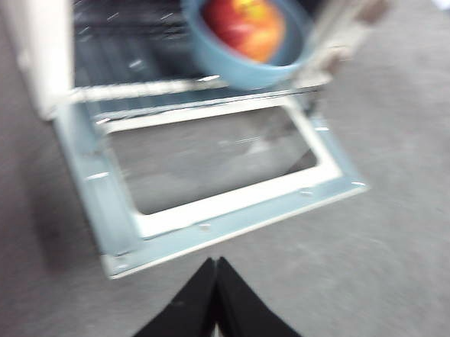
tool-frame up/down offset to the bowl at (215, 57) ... up by 6.8 cm
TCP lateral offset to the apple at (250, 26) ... right by 3.1 cm
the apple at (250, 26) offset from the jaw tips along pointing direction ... 25.3 cm
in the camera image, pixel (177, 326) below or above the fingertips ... below
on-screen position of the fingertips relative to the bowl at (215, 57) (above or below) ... below
